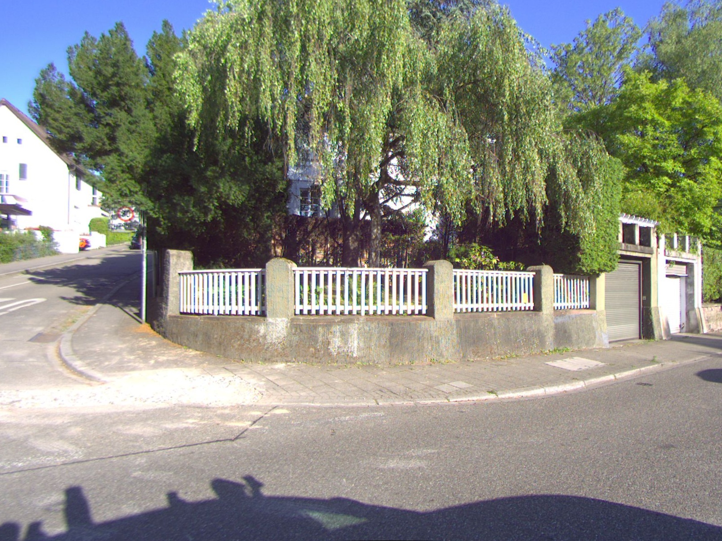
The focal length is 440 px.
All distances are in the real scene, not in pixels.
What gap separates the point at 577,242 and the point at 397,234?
369 inches

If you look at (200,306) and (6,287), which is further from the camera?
(6,287)

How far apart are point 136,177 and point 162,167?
0.78 meters

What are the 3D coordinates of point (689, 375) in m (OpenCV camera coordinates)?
(5.52, 1.71, 7.10)

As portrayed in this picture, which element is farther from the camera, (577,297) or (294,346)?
(577,297)

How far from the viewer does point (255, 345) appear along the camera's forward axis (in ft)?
25.6

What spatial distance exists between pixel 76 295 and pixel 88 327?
5.78m

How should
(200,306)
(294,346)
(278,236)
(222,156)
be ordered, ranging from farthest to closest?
(278,236)
(222,156)
(200,306)
(294,346)

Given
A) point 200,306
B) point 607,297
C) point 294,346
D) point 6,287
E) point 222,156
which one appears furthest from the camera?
point 6,287

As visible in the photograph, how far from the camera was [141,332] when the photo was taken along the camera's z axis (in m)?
9.20

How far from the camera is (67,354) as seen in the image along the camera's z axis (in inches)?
305

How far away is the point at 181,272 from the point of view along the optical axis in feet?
30.2

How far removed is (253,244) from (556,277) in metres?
8.82

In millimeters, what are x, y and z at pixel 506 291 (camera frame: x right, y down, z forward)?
(3691, 495, 11025)

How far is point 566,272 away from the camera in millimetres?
10496

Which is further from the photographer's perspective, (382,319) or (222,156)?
(222,156)

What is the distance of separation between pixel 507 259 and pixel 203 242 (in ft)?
32.1

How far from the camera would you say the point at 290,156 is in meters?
6.30

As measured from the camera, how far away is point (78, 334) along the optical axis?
898cm

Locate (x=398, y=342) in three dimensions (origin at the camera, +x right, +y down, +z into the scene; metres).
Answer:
(0.67, 1.22, 7.81)

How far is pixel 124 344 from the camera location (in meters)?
8.34

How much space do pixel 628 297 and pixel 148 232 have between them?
14.8 meters

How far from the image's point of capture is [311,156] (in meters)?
6.30
